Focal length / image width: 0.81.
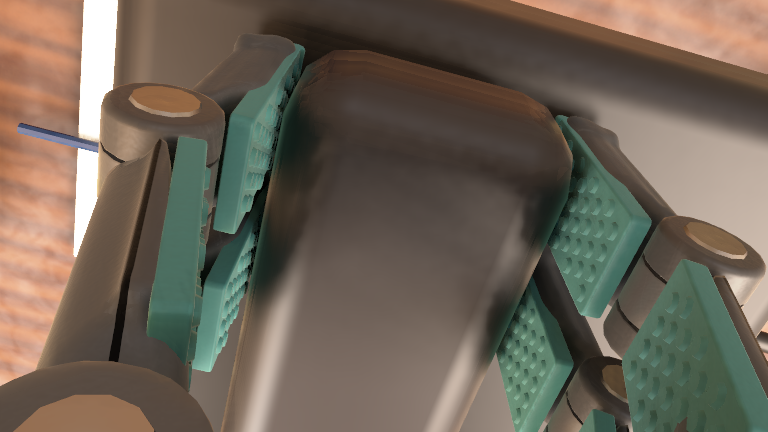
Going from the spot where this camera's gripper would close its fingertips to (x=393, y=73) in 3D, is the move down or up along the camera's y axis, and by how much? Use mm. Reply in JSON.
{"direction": "up", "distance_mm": 25}

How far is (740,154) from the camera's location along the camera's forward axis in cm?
13.9

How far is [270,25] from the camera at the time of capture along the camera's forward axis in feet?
0.418

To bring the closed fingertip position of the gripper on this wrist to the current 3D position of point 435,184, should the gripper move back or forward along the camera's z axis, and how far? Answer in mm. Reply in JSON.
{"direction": "back", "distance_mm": 24}

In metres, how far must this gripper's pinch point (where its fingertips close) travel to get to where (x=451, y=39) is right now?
0.038

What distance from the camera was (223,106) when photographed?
0.310ft

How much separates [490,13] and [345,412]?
9.1 centimetres

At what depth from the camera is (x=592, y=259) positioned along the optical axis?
10.4 centimetres

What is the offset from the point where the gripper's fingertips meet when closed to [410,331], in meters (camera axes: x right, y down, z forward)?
(0.001, 0.022, -0.008)

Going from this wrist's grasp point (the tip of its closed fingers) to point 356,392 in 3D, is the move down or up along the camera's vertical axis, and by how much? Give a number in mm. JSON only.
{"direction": "down", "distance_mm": 36}

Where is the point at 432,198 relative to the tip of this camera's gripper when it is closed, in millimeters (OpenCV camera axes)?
(5, -3, -22)

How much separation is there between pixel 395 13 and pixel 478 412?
0.374ft

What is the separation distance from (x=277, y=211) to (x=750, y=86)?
0.110 metres

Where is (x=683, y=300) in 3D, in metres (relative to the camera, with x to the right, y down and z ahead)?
(0.038, 0.011, 0.080)

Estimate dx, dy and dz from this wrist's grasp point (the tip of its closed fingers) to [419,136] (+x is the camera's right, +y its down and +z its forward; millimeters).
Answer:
(2, -13, -26)

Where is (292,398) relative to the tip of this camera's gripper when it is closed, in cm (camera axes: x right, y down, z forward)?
(-2.3, 3.8, 0.1)

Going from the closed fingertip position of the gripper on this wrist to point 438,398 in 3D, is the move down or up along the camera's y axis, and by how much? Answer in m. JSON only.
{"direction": "down", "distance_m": 0.038}

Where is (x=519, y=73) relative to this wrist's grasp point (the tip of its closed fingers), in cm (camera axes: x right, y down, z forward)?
(2.5, -3.1, 0.3)

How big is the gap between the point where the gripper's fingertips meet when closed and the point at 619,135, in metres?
0.052

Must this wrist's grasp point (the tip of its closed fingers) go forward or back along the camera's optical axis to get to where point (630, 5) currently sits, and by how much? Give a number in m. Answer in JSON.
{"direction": "forward", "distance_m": 0.408}
